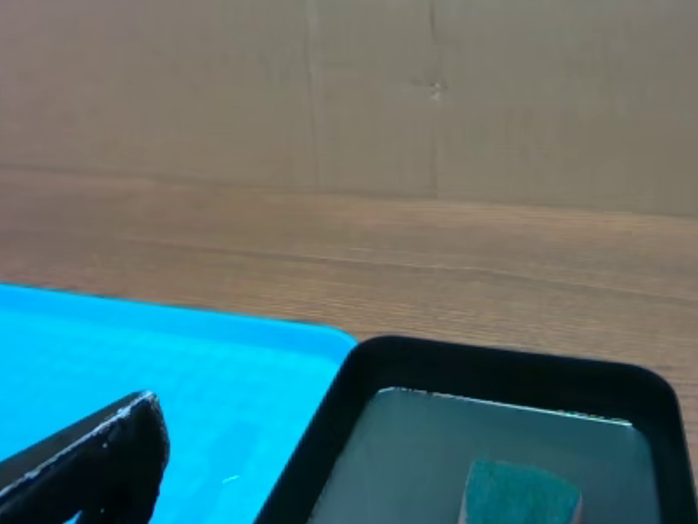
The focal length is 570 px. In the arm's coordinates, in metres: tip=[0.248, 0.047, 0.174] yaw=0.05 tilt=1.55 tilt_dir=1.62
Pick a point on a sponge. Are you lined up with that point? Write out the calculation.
Sponge: pixel (520, 498)
Going straight down, the gripper lands: below the picture
Gap right in the picture ≈ 0.035 m
Gap up in the picture ≈ 0.104 m
Picture right, in the arm's axes = (cos(yaw), sin(yaw)) = (cos(0.05), sin(0.05)) = (0.999, 0.050)
Picture up, in the arm's axes = (-sin(yaw), cos(yaw)) = (-0.050, 0.999)
Move = gap right × picture right + gap up × picture up = 0.035 × (0.999, 0.050) + 0.104 × (-0.050, 0.999) = (0.030, 0.106) m
Target = tip + move = (0.248, 0.047) + (0.030, 0.106) = (0.278, 0.153) m
Distance to move = √(0.030² + 0.106²) = 0.110 m
Lined up (within 0.02 m)? 0.110 ≥ 0.02, so no
